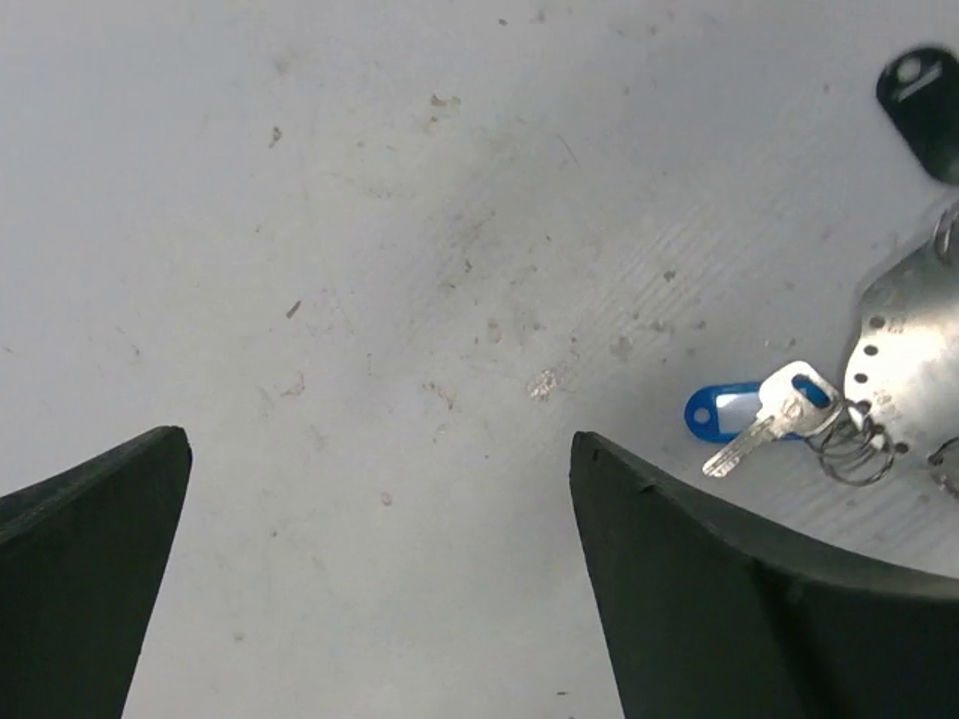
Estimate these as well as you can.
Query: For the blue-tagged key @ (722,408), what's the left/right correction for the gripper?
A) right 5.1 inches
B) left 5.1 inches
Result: A
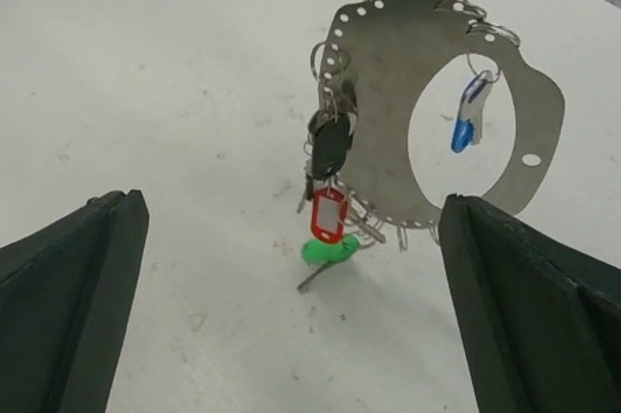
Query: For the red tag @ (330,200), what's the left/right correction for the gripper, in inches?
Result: Right 0.6 inches.
